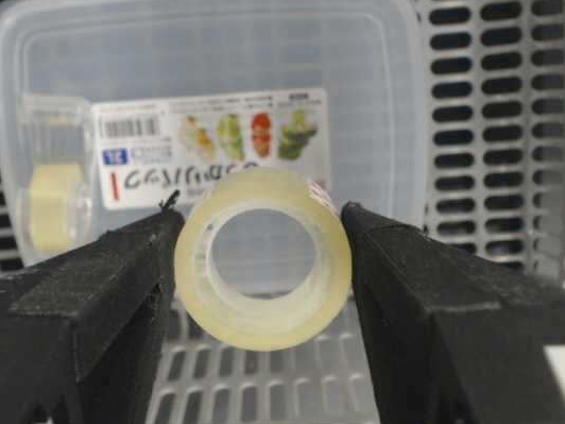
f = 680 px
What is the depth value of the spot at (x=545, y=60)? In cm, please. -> 39.5cm
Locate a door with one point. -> This photo doesn't show any door.
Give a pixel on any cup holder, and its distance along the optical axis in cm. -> I don't see the cup holder anywhere in the frame.
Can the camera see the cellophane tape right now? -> Yes
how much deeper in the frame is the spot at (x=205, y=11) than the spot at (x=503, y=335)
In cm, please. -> 22.3cm
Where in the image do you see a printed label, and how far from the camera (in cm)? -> (x=235, y=139), 32.6cm
